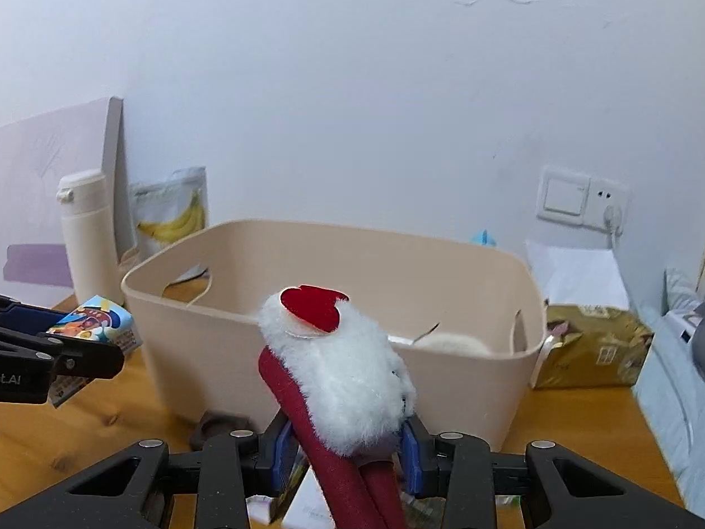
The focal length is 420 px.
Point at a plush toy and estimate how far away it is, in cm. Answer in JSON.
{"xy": [328, 363], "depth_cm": 11.7}
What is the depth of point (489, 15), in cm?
50.0
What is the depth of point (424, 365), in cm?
21.0
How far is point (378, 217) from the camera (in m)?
0.694
